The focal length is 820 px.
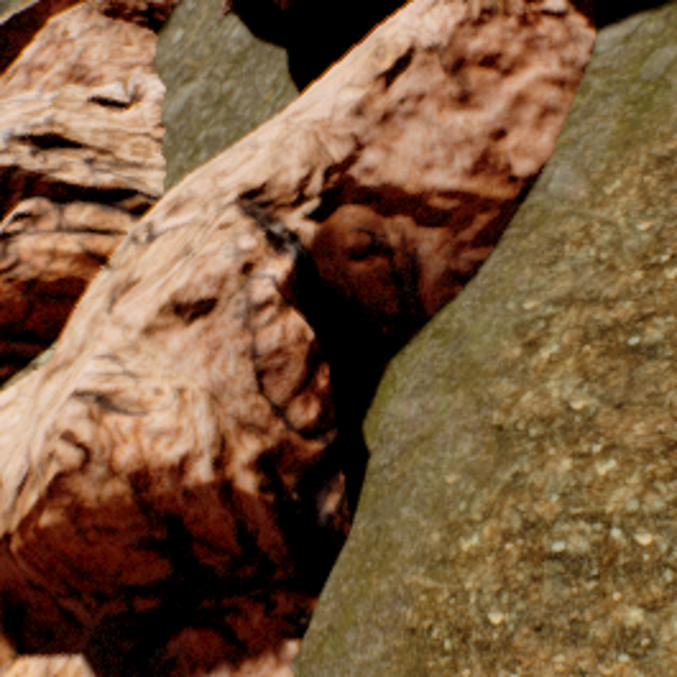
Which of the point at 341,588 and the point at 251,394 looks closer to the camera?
the point at 341,588

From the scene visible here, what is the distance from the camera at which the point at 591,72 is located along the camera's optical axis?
1429 cm

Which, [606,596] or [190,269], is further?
[190,269]

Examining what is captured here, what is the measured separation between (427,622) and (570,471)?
2757 mm

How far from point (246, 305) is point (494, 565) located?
18.9 feet

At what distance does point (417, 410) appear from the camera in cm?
1315

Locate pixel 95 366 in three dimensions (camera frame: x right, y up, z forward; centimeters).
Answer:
(-391, -40, 1393)

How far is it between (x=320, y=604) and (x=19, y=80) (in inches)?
1117

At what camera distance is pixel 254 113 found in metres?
23.4

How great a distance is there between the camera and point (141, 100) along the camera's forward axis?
98.1 feet

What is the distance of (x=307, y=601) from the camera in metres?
12.5

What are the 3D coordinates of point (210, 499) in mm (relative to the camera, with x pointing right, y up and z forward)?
(-1830, -2333, 12603)

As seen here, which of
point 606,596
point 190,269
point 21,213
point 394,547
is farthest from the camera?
point 21,213

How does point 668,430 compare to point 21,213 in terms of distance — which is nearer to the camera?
point 668,430

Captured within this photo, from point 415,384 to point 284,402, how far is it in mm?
2136

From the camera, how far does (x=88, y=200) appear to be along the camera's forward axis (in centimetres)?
2385

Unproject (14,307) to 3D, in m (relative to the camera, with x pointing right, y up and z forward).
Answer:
(-8.34, 0.90, 22.18)

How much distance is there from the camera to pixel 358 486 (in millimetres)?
13118

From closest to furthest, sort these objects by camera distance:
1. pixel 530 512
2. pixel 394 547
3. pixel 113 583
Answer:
pixel 530 512
pixel 394 547
pixel 113 583

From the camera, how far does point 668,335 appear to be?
35.4 ft

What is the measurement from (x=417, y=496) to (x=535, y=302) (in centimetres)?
352

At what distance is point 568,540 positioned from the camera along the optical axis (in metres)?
10.4

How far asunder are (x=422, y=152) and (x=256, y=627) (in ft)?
27.2
